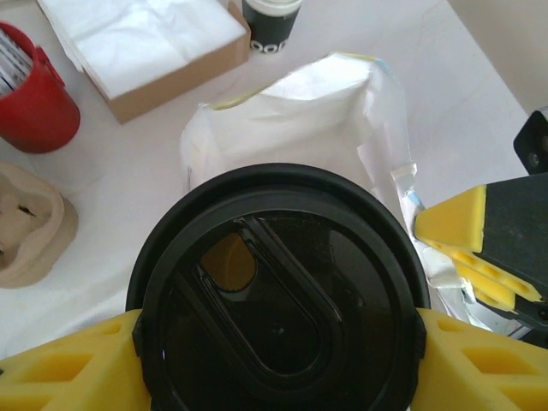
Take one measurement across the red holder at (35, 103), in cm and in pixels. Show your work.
Actual size ≈ 12.4 cm
Edge pixels: (40, 47), (40, 152)
Size in pixels = 152 - 47 = 105 px
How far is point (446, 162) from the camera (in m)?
0.502
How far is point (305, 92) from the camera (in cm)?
21.2
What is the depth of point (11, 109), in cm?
33.0
